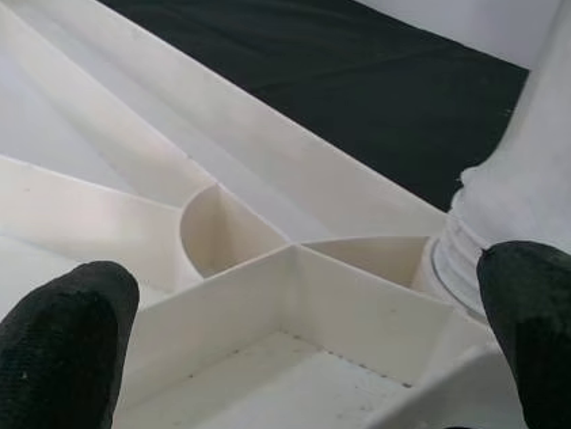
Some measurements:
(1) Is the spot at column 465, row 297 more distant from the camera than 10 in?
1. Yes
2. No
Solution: 2
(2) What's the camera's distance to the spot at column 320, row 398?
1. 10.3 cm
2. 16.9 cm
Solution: 2
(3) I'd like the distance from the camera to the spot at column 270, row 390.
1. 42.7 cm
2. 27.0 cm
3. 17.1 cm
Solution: 3
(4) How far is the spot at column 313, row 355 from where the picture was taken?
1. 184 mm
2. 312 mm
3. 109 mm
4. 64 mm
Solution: 1
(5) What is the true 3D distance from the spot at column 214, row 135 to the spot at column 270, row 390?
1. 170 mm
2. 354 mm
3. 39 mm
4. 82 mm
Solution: 1
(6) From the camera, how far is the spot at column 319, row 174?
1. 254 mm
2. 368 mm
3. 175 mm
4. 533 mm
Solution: 1
